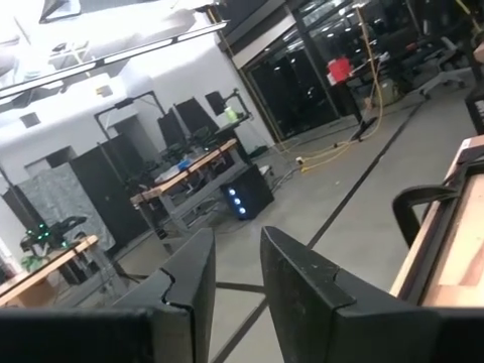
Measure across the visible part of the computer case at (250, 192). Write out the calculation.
Physical size ≈ 53.7 cm
Edges: (229, 207), (266, 182)
Size in pixels = sqrt((266 - 229)^2 + (207 - 182)^2) = 45 px
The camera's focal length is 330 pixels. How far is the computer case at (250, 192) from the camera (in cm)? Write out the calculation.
Distance = focal length * physical size / size in pixels = 330 * 53.7 / 45 = 393.8 cm
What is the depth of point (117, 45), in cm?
459.3
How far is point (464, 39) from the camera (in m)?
3.550
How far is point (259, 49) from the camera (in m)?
5.228
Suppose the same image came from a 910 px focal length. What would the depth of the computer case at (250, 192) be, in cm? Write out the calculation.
Distance = focal length * physical size / size in pixels = 910 * 53.7 / 45 = 1085.9 cm
